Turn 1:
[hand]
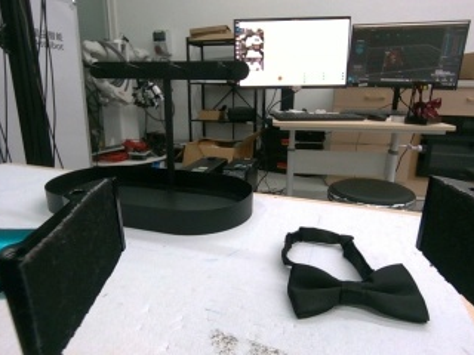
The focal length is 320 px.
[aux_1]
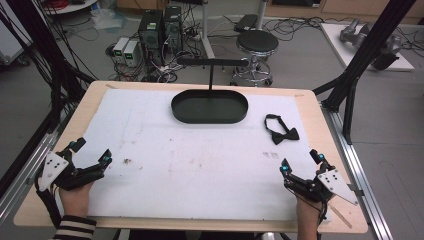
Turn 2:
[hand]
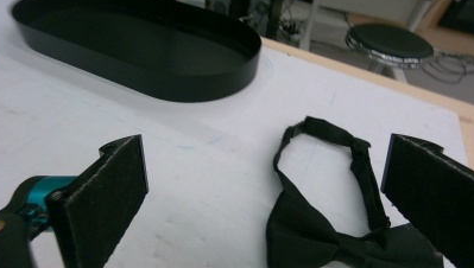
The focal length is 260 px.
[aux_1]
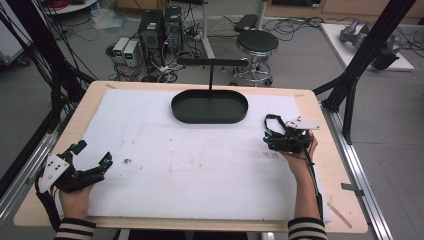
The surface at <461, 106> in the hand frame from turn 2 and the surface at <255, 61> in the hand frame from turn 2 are 27 centimetres apart.
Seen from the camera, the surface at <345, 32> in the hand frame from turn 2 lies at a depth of 212 centimetres.
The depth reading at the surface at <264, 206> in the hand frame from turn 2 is 17 centimetres.
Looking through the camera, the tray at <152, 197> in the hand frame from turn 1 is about 48 centimetres away.
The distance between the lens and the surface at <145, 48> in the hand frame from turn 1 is 353 centimetres.
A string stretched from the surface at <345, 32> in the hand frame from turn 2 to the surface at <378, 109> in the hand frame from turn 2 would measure 215 centimetres.
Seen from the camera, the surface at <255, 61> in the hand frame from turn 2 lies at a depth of 26 centimetres.
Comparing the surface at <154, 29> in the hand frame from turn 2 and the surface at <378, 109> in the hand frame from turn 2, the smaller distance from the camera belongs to the surface at <378, 109> in the hand frame from turn 2.
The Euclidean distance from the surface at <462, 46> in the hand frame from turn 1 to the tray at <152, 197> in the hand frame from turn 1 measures 175 centimetres.
